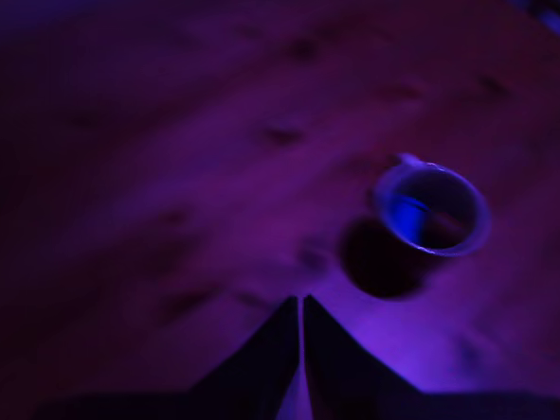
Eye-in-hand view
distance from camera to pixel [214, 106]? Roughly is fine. 50 centimetres
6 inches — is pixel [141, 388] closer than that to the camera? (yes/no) No
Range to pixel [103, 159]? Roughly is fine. 45 centimetres
